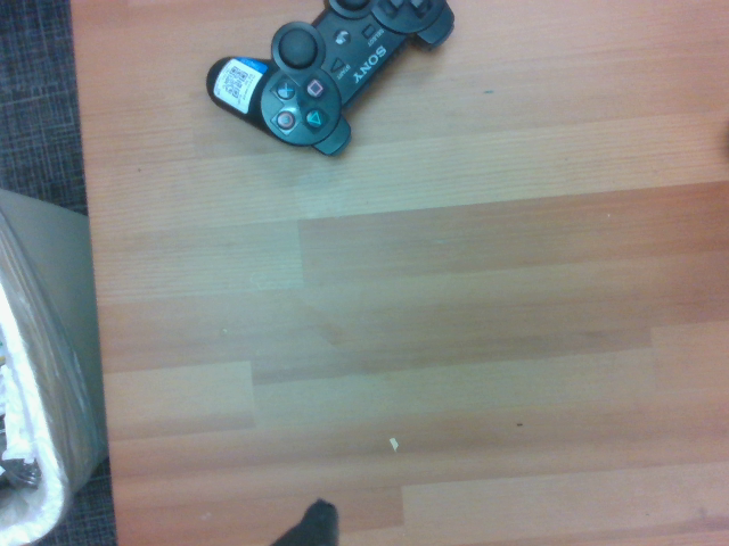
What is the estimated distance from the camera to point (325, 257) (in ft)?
1.43

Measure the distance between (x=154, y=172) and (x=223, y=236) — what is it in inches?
2.33

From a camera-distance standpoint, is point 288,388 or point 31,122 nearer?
point 288,388

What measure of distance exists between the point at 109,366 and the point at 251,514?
12.8 cm

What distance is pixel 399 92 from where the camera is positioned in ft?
1.43

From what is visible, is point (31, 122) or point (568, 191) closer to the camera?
point (568, 191)

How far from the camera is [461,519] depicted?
0.43 m

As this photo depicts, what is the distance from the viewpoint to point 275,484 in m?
0.43

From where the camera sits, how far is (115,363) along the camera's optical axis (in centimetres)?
43.5

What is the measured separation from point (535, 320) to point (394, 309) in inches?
3.48

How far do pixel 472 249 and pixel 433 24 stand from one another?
0.451 ft

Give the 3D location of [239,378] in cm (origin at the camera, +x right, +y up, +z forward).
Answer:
(-7.9, -7.0, 43.4)

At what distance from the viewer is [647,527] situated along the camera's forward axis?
1.409ft

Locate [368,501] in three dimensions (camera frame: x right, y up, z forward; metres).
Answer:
(0.002, -0.146, 0.431)

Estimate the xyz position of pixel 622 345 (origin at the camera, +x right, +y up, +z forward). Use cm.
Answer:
(15.9, -4.9, 43.2)

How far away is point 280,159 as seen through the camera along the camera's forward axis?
1.430 ft

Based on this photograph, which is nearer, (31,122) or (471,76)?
(471,76)

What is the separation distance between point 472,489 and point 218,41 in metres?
0.32

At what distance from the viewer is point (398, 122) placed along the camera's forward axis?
0.44 metres

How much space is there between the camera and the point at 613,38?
1.414ft

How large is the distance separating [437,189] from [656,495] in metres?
0.23
